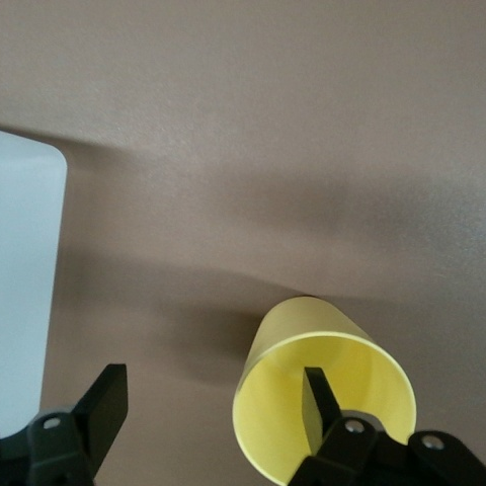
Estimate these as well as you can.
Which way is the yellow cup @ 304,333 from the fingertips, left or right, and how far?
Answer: 3.7 cm right or so.
